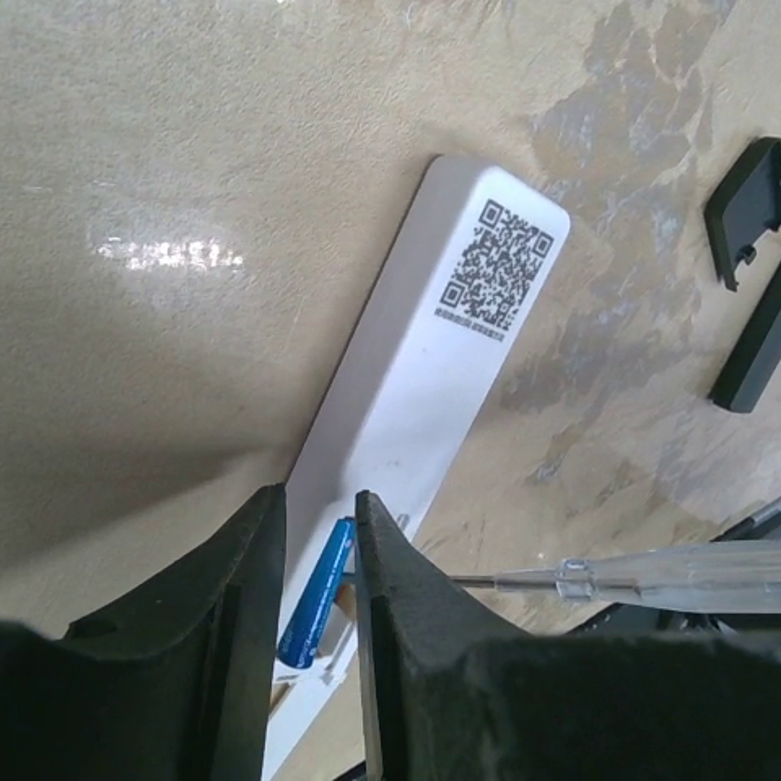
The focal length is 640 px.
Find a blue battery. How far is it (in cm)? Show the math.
Location: (298, 646)
Opposite edges: (290, 666), (346, 518)
Size in pixels = sqrt((346 - 290)**2 + (666 - 518)**2) = 158 px
Actual size ~ 4.2 cm
Depth = focal length * actual size / size in pixels = 640 * 4.2 / 158 = 17.0 cm
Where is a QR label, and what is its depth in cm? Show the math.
Location: (493, 275)
Opposite edges: (467, 326), (521, 218)
Size in pixels = sqrt((521 - 467)**2 + (326 - 218)**2) = 121 px
Actual size ~ 2.8 cm
Depth = focal length * actual size / size in pixels = 640 * 2.8 / 121 = 14.8 cm
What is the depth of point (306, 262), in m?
0.143
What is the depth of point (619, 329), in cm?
24.3
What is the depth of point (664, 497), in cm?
36.8
